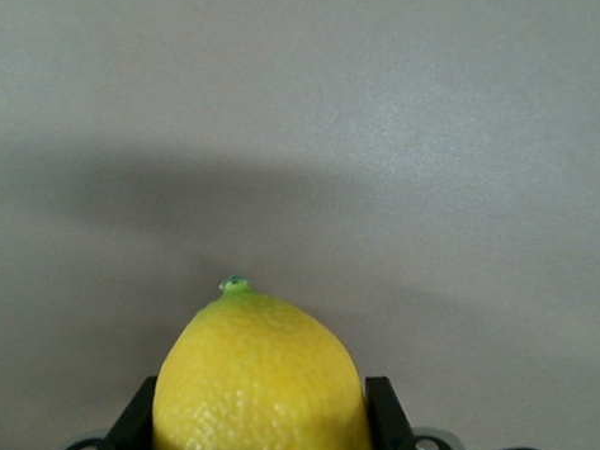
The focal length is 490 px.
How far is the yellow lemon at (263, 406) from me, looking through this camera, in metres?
0.114 m.

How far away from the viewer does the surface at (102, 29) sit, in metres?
0.224 m.

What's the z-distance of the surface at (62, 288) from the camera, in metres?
0.241 m.

